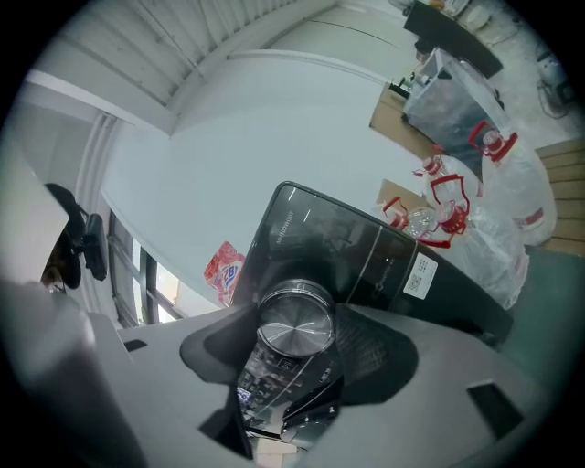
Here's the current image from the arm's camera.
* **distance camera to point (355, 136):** 82.1 centimeters
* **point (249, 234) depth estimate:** 93.9 centimeters
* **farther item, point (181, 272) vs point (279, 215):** point (181, 272)
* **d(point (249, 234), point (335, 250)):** 90.2 centimeters
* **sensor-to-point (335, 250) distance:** 11.1 centimeters
